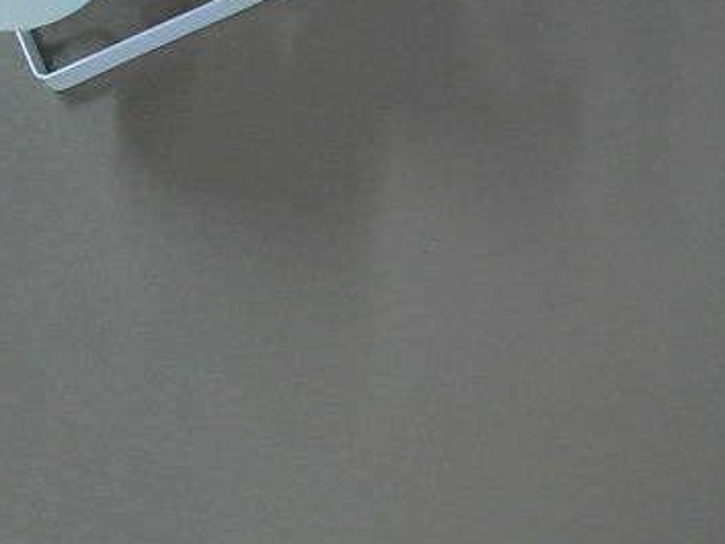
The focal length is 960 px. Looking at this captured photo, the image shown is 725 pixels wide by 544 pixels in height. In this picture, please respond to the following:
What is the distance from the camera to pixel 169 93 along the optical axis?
0.411 meters

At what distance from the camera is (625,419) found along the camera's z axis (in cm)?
36.6

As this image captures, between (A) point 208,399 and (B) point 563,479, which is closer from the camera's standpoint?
(B) point 563,479

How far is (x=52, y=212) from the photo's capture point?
1.343 ft

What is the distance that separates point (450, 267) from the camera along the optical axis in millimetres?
385

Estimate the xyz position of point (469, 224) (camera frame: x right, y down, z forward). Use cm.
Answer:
(4.3, -1.9, 38.6)

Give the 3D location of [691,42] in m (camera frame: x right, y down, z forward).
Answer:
(0.135, -0.095, 0.387)

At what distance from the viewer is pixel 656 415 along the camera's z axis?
36.4 centimetres

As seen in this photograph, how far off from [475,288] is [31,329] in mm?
180

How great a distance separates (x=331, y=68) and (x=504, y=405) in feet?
0.511

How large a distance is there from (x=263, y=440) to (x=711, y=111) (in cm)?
22.4

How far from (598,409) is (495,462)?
0.046 metres

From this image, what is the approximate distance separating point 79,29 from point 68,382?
0.479 ft

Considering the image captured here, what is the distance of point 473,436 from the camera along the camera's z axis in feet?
1.223

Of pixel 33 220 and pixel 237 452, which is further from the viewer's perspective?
pixel 33 220

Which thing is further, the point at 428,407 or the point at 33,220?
the point at 33,220

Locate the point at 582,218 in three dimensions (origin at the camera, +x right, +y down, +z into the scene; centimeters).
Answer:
(8.9, -2.2, 38.1)

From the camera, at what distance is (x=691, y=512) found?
357 millimetres

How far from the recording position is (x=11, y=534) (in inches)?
15.36

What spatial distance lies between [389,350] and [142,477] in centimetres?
10.9

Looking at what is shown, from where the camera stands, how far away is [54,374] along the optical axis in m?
0.398
